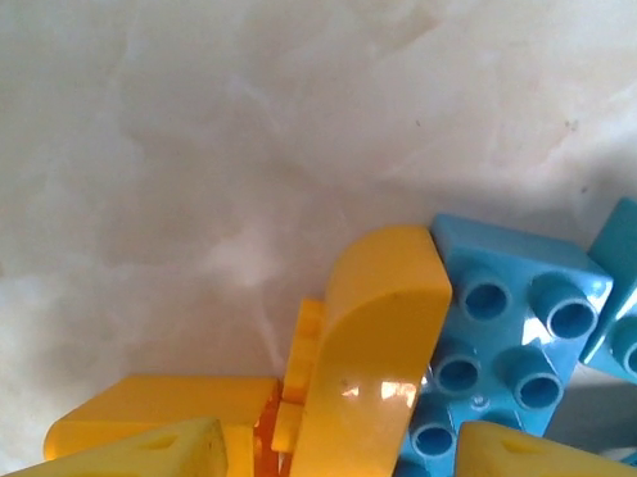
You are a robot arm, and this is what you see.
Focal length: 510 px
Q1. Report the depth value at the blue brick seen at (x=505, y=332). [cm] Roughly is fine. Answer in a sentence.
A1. Measured from the camera, the blue brick seen at (x=505, y=332) is 9 centimetres away.

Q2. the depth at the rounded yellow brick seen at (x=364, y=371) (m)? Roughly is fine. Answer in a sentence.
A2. In this image, the depth of the rounded yellow brick seen at (x=364, y=371) is roughly 0.09 metres.

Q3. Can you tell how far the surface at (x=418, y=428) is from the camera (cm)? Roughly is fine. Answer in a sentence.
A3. The range from the camera to the surface at (x=418, y=428) is 10 centimetres.

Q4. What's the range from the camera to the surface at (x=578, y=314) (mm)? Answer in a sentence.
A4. The z-distance from the camera to the surface at (x=578, y=314) is 92 millimetres.

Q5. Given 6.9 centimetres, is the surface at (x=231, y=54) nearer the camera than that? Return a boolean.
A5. false

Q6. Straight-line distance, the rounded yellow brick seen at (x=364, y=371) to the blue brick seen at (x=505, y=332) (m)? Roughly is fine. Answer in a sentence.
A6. The rounded yellow brick seen at (x=364, y=371) and the blue brick seen at (x=505, y=332) sit about 0.03 metres from each other.

